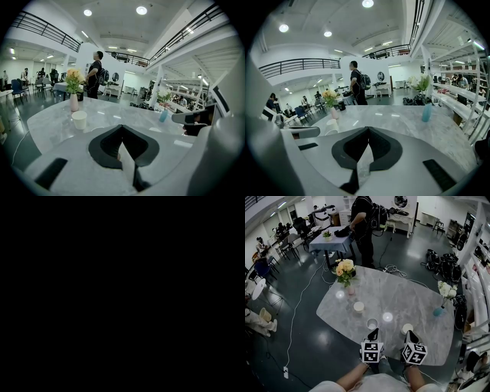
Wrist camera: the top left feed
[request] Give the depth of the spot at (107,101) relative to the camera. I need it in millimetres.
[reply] I'd estimate 666 mm.
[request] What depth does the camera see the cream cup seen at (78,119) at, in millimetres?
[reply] 206 mm from the camera.
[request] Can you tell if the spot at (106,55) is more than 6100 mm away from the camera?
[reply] No
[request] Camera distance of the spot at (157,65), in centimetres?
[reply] 283.9 cm from the camera.
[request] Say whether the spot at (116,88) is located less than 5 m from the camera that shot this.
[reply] Yes
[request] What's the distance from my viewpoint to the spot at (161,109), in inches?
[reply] It's 92.5 in away.
